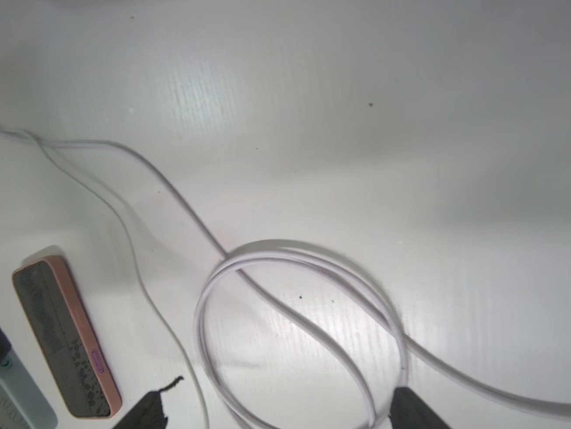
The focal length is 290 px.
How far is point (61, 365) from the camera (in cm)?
28.6
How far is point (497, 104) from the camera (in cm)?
12.7
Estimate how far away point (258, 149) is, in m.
0.172
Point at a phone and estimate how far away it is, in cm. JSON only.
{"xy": [42, 280], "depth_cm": 26.7}
